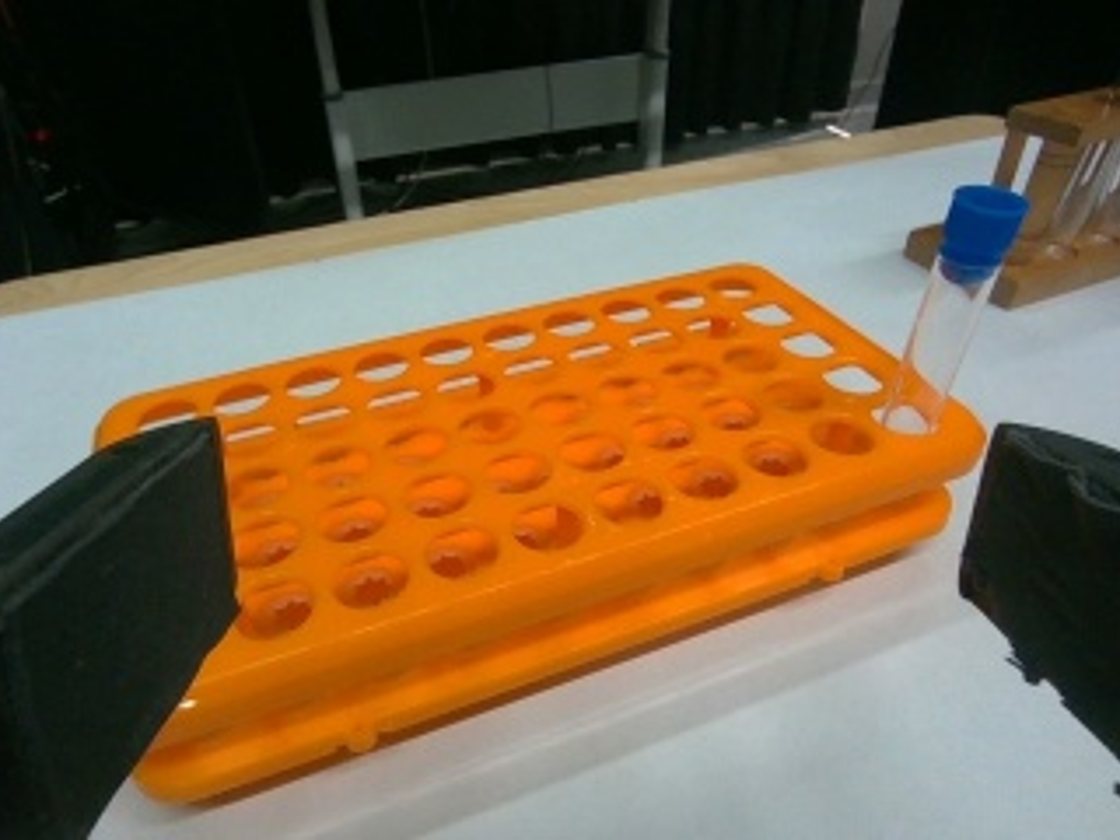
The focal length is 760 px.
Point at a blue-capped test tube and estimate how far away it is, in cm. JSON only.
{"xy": [985, 211], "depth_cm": 17.4}
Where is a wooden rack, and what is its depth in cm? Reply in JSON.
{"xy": [1072, 120], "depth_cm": 31.8}
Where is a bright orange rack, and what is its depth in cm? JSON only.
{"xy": [537, 481], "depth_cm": 21.0}
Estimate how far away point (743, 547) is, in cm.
19.7
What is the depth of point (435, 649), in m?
0.176
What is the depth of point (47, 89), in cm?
167.9
